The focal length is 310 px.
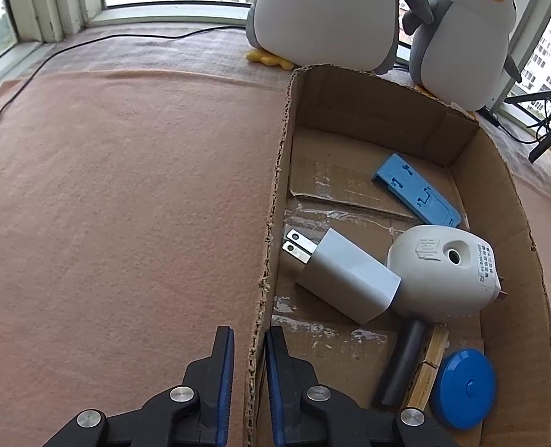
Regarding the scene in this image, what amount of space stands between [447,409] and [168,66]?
392 mm

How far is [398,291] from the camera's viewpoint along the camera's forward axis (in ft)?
0.493

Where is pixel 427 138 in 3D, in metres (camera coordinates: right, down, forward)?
(0.133, -0.077, 0.236)

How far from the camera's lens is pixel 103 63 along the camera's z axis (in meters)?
0.295

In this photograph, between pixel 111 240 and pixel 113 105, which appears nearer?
pixel 111 240

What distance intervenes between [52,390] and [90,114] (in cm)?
23.6

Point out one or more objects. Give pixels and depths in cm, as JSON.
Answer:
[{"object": "sharpener", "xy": [444, 274], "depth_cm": 13.7}, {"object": "cardboard box", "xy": [503, 205], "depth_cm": 18.0}, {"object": "charger", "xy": [347, 277], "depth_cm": 13.9}]

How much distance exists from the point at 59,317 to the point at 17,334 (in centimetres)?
3.5

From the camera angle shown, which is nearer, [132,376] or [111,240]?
[132,376]

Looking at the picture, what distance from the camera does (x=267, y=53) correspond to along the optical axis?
0.316 metres

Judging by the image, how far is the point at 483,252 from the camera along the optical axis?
14.0cm

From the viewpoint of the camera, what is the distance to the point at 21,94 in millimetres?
254

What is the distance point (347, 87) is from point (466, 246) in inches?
5.71

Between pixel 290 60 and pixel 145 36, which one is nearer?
pixel 290 60

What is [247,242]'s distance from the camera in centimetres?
18.5

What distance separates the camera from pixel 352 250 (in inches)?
5.74

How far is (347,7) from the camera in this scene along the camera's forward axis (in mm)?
253

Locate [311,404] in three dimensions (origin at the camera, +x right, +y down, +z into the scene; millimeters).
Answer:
(10, 47, 69)
